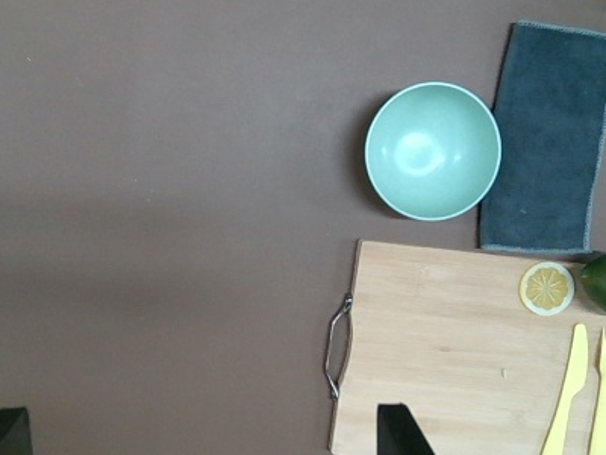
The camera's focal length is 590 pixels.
**Question:** Would the lemon slice be narrow enough for fingers opened to 1 inch?
**Answer:** no

**Question:** State whether the lemon slice lies to the right or left of the cutting board at pixel <447, 343> as seen in the image.
**Answer:** right

